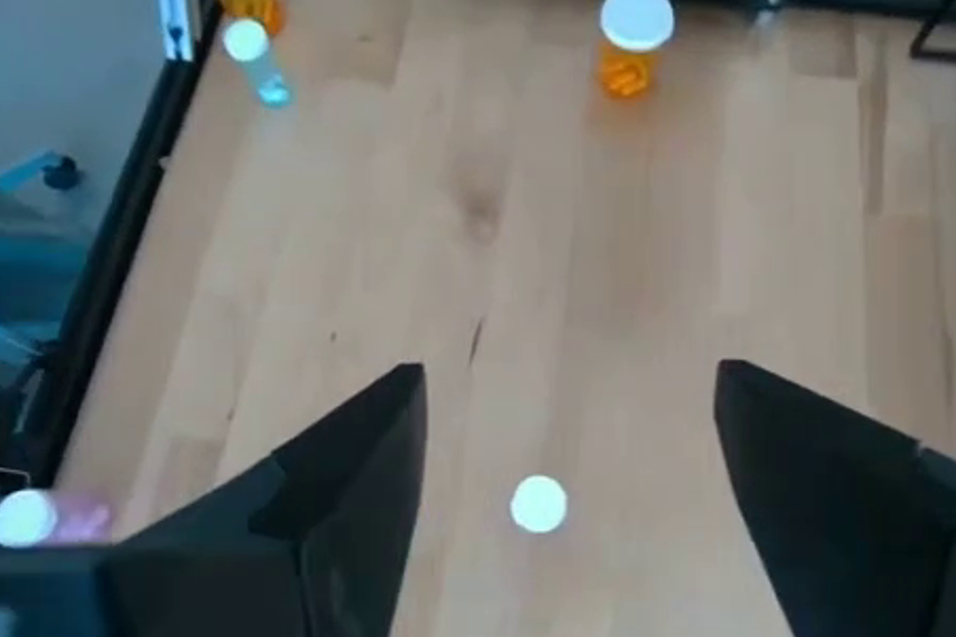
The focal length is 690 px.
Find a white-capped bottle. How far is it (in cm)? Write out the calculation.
Pixel: (540, 504)
Opposite edges: (508, 503), (567, 503)
Apparent size = 567 - 508 = 59 px
Actual size ≈ 2.9 cm
Distance = focal length · actual size / apparent size = 690 · 2.9 / 59 = 33.9 cm
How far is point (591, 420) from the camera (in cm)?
40.7
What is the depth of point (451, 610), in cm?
37.3
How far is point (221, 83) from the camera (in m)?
0.499
